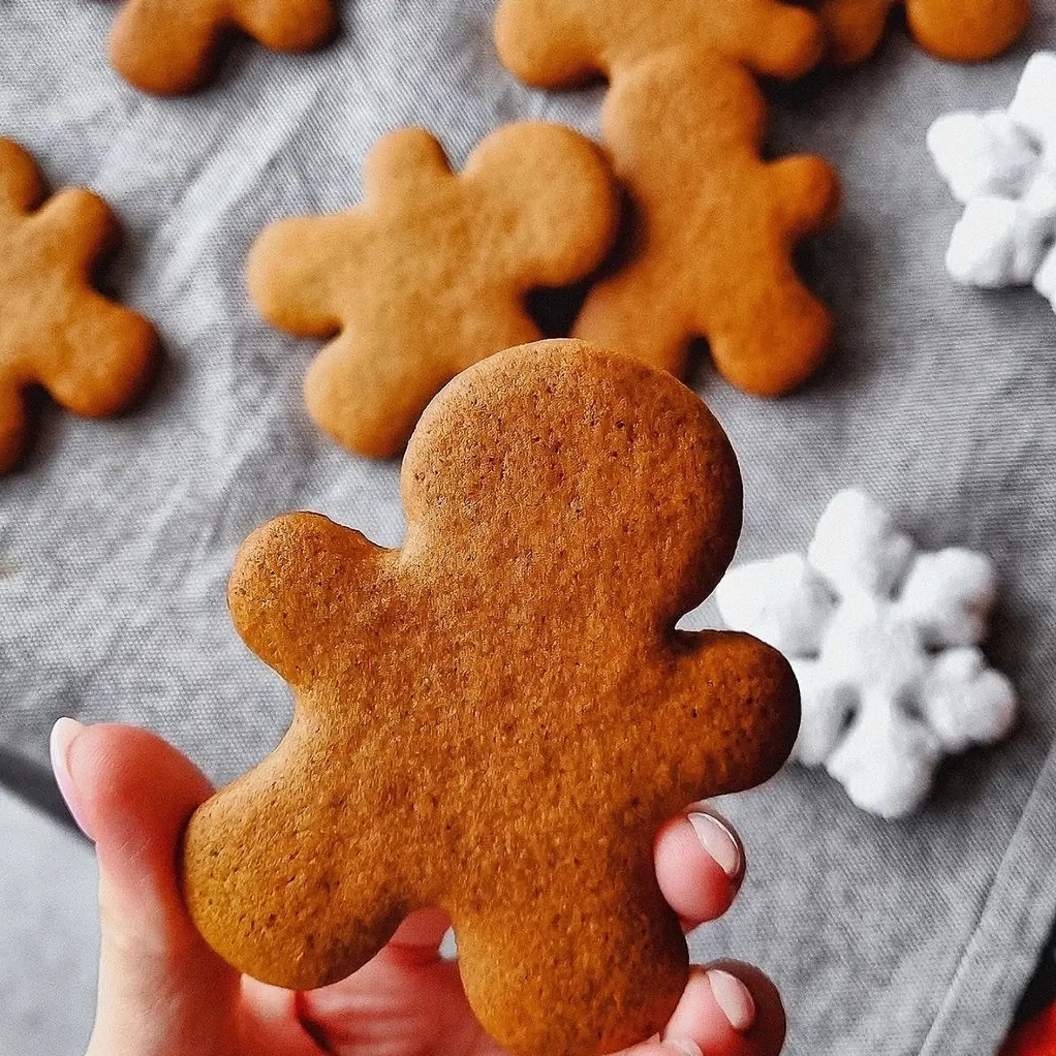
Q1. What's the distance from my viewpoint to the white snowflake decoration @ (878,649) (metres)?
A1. Roughly 0.369 metres from the viewpoint.

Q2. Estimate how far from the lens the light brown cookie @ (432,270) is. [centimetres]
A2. Close to 38.9 centimetres.

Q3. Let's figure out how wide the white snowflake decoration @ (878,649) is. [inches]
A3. Around 2.2 inches across.

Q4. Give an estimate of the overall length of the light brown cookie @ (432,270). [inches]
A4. Looks like 3.2 inches.

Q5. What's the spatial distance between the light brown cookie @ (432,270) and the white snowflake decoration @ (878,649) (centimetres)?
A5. I'd say 12.6 centimetres.

